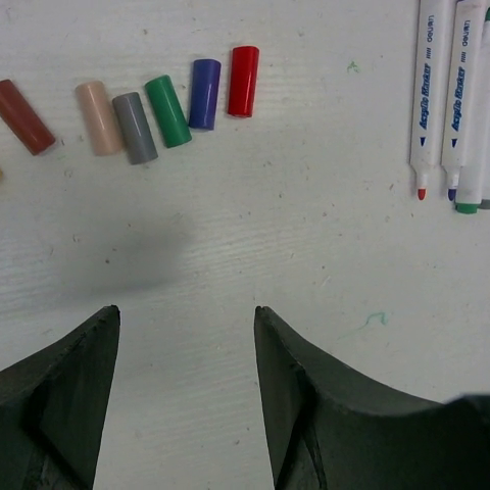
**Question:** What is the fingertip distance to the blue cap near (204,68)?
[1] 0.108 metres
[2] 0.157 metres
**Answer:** 1

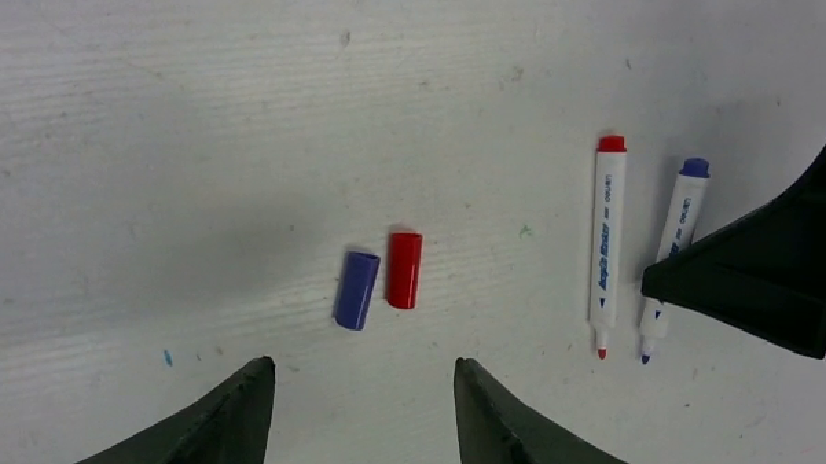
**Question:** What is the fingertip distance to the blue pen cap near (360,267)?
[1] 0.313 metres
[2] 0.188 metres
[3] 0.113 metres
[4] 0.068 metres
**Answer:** 4

